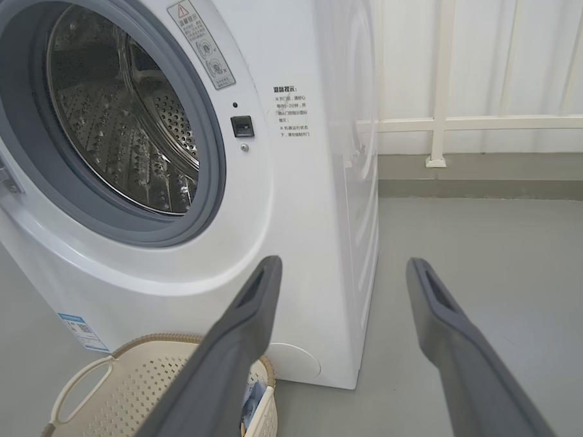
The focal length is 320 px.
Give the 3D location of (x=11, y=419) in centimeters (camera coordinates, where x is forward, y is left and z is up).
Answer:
(63.6, 53.0, -38.2)

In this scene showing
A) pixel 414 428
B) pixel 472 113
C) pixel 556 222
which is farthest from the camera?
pixel 472 113

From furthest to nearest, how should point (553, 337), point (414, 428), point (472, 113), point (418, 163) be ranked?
point (418, 163) → point (472, 113) → point (553, 337) → point (414, 428)

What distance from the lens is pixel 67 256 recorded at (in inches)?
21.47

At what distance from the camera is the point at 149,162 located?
607 mm

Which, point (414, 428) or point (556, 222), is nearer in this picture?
point (414, 428)

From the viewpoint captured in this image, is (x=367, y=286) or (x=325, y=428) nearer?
(x=325, y=428)

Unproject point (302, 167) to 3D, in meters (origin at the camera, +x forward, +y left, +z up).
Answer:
(0.323, -0.012, 0.052)

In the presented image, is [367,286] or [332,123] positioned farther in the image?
[367,286]

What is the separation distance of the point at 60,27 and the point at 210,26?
29.0 cm

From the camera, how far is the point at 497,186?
36.37 inches

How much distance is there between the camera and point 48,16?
406 millimetres

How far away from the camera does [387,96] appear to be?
3.309 feet

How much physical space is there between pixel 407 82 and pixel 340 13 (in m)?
0.782

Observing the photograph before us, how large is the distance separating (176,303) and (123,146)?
29.8cm

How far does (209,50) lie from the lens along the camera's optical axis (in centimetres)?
30.9

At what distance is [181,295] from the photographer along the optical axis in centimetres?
50.2

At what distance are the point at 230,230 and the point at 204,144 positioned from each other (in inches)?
4.65

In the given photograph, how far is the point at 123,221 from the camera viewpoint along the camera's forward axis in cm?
51.5

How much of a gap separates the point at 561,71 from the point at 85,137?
1.216m

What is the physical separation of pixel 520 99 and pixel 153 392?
48.24 inches

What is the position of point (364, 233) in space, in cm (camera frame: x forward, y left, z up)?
(54.2, -13.0, -2.7)

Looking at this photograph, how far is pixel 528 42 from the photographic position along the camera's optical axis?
80.9cm
